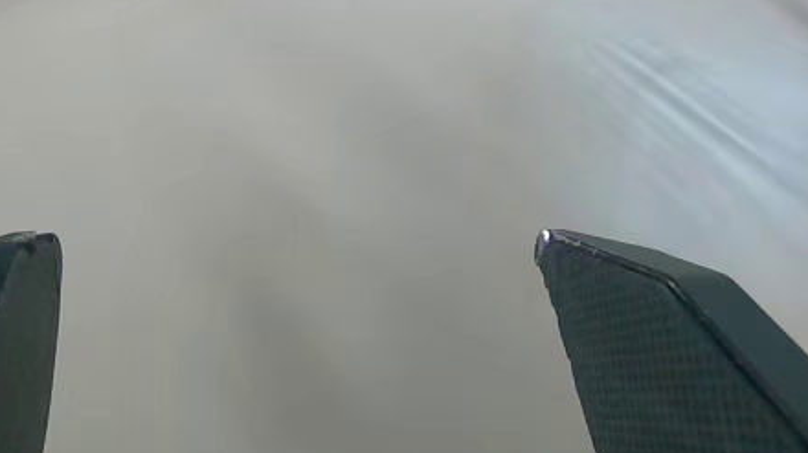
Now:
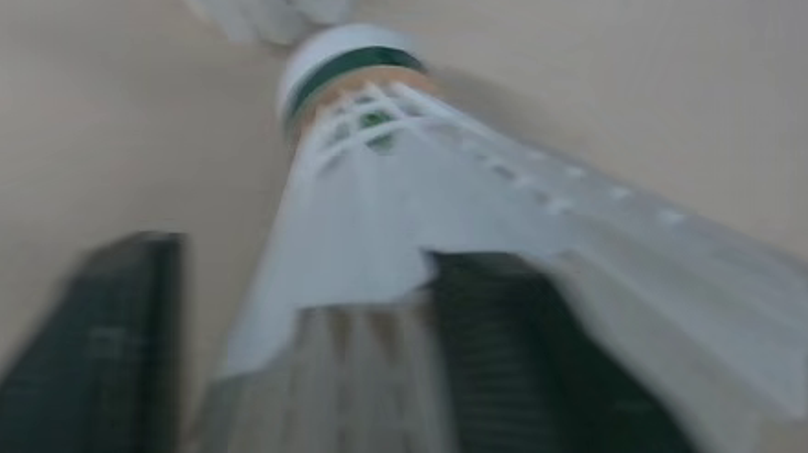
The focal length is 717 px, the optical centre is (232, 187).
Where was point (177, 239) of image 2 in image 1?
on the gripper
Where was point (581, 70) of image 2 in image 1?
out of view
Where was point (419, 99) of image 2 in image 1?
out of view
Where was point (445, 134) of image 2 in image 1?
out of view
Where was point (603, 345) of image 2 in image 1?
on the gripper
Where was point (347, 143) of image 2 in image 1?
out of view
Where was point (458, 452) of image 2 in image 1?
on the gripper
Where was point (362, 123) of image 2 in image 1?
out of view
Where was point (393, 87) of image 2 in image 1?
out of view
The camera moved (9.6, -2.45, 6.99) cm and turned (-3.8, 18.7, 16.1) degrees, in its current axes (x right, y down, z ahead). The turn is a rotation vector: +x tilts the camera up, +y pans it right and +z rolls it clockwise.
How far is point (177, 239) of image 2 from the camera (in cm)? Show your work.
Match in image 1: it moves with the camera, so can't triangulate
Depth: about 8.6 cm
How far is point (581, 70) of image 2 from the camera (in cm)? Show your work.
Match in image 1: out of view, so can't triangulate
Depth: about 12.6 cm
